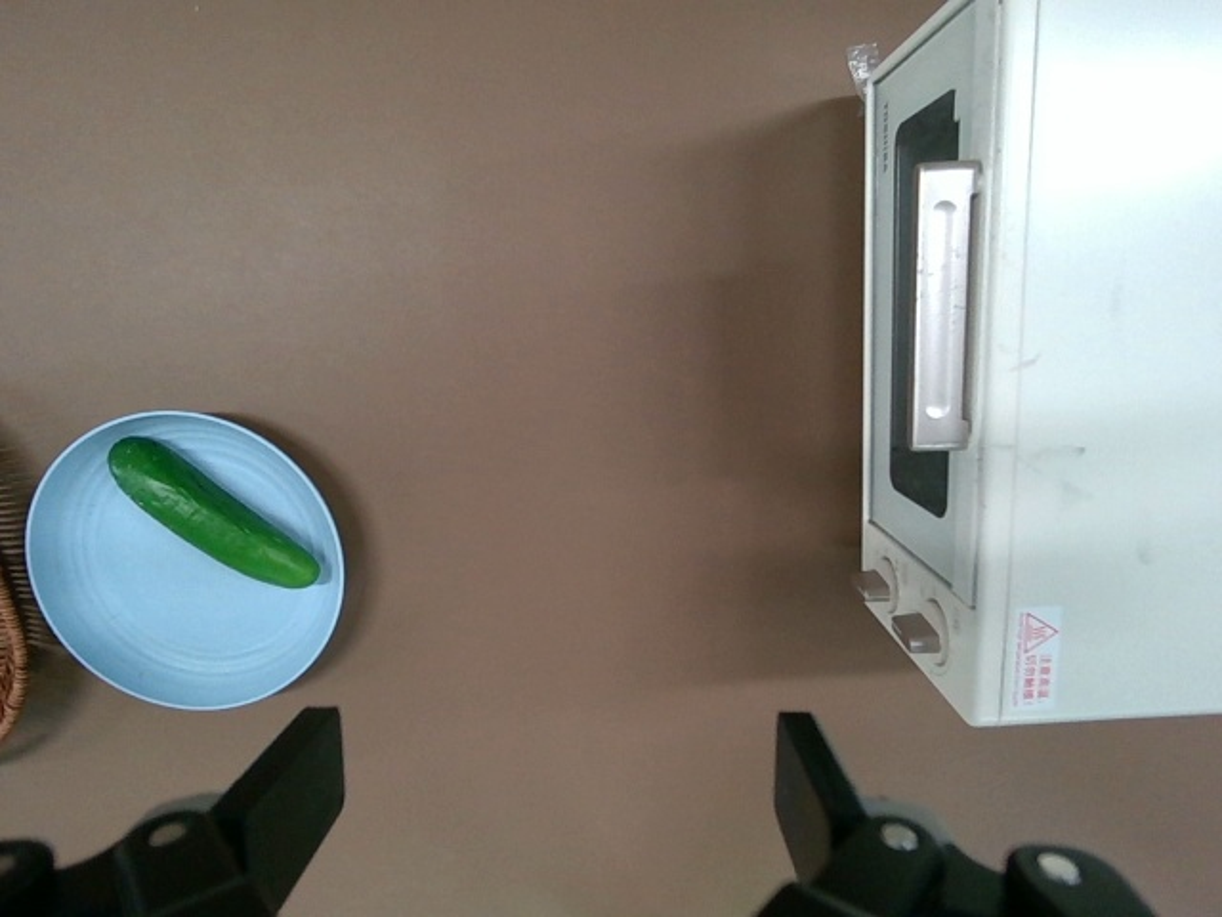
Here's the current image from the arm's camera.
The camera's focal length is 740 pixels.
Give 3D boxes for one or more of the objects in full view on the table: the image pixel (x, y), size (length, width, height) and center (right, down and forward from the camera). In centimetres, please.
- light blue plate: [142, 610], [22.4, 21.6, 2.2], [-31.2, 7.8, 54.6] cm

